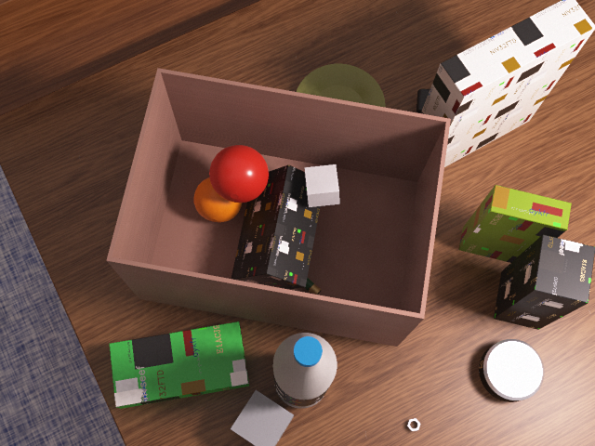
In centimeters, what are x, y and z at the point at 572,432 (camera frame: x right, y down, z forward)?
(38.4, 29.3, 108.0)

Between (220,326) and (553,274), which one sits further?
(220,326)

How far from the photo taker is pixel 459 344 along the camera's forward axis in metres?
1.114

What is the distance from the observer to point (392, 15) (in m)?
1.275

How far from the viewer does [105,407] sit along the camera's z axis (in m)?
1.839

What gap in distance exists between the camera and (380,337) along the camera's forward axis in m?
1.068

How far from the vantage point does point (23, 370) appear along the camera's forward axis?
6.106ft

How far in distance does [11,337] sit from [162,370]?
3.195ft

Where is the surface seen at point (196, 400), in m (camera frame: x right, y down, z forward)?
(-0.141, 0.248, 1.083)

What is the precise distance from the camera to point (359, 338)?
3.627 feet

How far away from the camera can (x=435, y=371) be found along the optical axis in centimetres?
110.2

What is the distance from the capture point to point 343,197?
1175 mm

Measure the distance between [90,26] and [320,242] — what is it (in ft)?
1.638

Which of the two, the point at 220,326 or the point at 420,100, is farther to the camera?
the point at 420,100

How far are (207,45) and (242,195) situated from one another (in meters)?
0.328

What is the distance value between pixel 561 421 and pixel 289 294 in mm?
461

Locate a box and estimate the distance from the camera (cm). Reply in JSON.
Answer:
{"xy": [278, 233], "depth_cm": 104.2}

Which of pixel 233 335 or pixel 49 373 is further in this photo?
pixel 49 373
